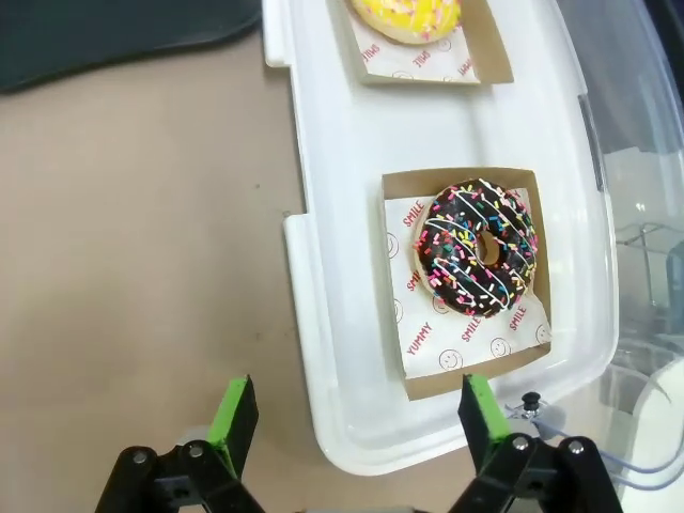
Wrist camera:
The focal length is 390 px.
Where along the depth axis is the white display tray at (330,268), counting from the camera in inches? 9.6 inches.
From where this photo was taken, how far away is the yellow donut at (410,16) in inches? 9.0 inches.
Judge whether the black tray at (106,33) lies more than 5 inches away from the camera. Yes.
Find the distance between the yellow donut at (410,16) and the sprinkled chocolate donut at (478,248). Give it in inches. 6.7 inches.
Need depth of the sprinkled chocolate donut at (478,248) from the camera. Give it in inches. 10.1 inches.
